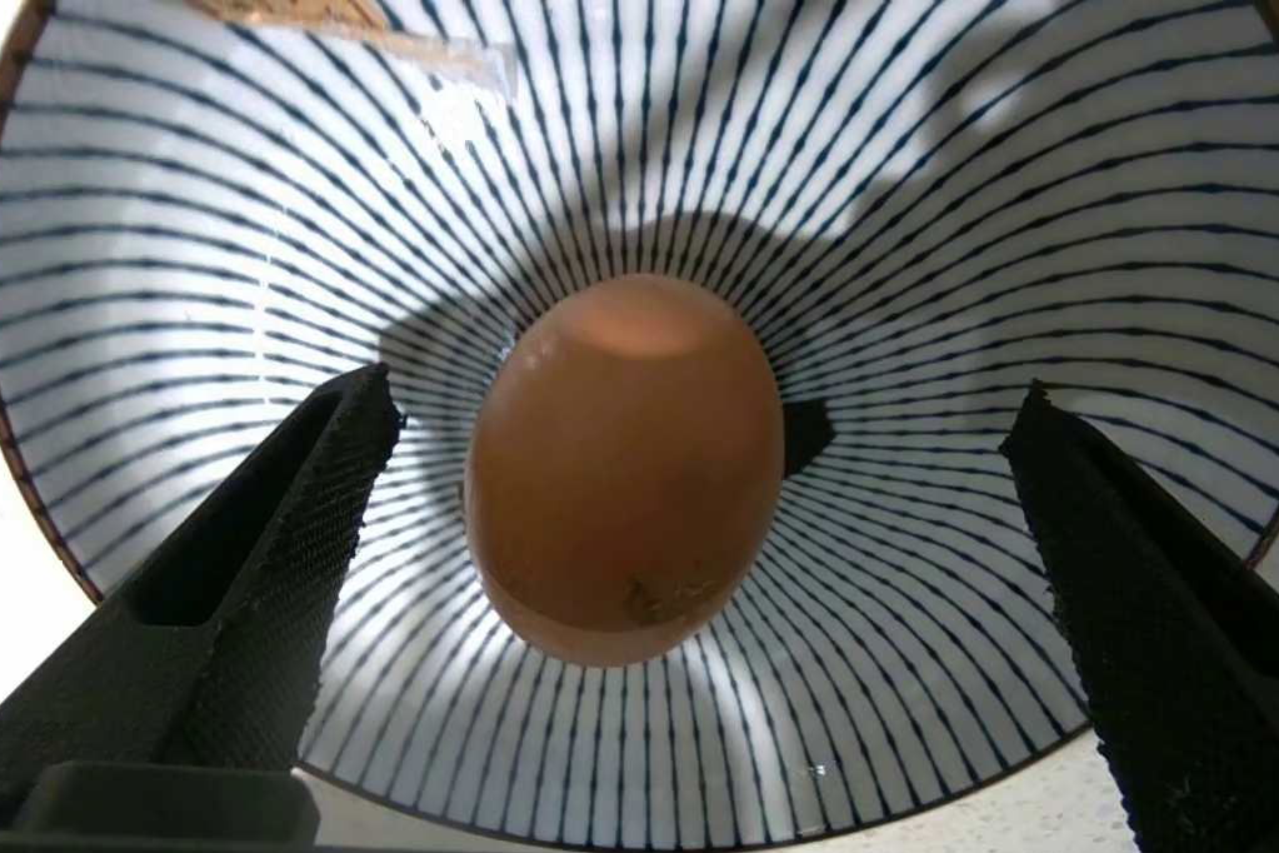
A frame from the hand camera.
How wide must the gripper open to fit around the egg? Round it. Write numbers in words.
four centimetres
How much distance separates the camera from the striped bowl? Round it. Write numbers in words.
eleven centimetres
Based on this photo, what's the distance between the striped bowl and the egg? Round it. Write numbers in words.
seven centimetres
